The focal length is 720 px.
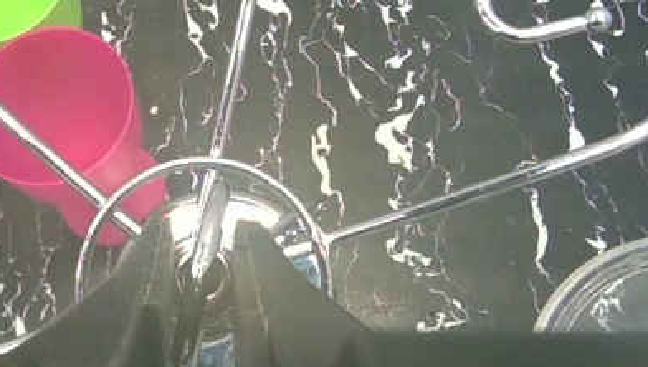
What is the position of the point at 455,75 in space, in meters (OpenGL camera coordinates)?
(0.094, 0.080, -0.541)

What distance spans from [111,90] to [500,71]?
293 mm

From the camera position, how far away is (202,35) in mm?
531

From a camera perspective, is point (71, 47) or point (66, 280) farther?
point (66, 280)

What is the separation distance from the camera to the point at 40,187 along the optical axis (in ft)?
1.124

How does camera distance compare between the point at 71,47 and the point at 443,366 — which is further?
the point at 71,47

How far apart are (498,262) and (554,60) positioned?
159mm

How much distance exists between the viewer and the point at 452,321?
19.40 inches

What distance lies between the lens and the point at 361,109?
0.526m

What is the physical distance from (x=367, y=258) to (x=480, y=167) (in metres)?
0.103

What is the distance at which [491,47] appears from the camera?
550 millimetres

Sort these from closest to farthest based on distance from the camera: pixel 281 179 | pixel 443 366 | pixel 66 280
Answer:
pixel 443 366 < pixel 66 280 < pixel 281 179

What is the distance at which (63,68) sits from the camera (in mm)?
369

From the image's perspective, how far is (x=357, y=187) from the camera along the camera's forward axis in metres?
0.510

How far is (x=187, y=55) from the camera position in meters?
0.525

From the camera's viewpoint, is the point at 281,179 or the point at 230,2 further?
the point at 230,2

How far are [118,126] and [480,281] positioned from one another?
0.259 metres

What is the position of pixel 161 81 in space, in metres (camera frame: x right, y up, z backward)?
(-0.121, 0.075, -0.517)

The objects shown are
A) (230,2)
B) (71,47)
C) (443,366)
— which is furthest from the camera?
(230,2)

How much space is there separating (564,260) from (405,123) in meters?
0.139

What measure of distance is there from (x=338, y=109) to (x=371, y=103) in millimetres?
25

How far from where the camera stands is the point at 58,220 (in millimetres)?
482

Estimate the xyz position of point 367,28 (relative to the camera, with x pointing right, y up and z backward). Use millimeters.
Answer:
(31, 117, -544)
